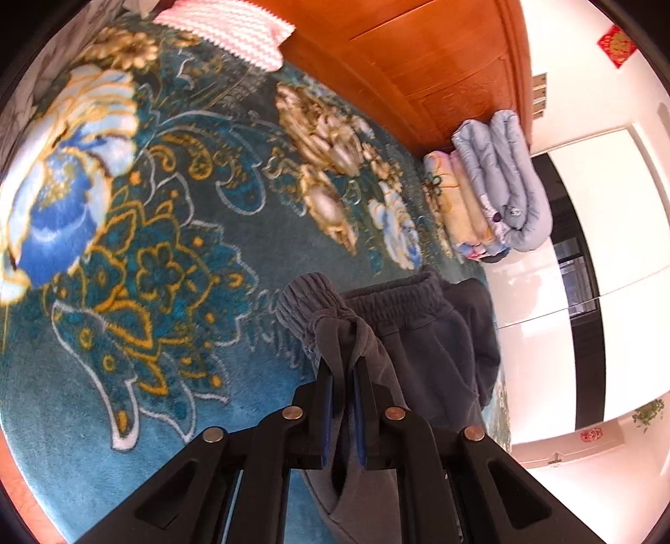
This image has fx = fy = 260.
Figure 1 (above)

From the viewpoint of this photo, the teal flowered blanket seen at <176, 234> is 14.9 centimeters away.
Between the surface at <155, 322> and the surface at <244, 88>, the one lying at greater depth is the surface at <244, 88>.
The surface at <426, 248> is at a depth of 59.2 centimeters.
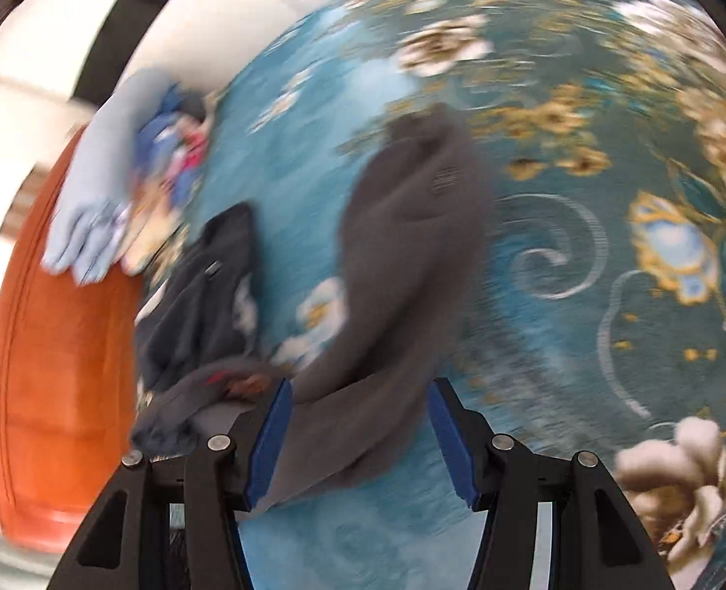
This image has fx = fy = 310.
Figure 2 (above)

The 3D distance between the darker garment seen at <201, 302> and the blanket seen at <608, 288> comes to 38.7 centimeters.
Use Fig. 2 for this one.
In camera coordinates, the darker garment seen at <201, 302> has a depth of 32.4 centimeters.
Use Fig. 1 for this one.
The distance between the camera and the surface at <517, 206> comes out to 60.5 centimeters.
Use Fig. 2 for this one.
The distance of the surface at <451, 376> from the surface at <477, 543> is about 12.5 centimeters.
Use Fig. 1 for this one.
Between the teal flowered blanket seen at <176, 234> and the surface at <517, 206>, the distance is 83.0 centimeters.
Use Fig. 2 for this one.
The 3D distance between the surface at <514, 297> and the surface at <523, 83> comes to 20.8 centimeters.
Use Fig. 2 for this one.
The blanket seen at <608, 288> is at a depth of 14.2 centimeters.
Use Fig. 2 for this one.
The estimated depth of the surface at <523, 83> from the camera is 20.4 centimeters.
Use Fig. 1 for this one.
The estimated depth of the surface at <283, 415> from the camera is 7.6 centimeters.
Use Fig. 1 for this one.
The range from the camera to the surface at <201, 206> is 17.1 centimeters.
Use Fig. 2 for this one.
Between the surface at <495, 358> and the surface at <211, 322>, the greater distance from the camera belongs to the surface at <211, 322>.
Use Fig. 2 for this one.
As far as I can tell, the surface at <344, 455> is 18.1 centimeters from the camera.
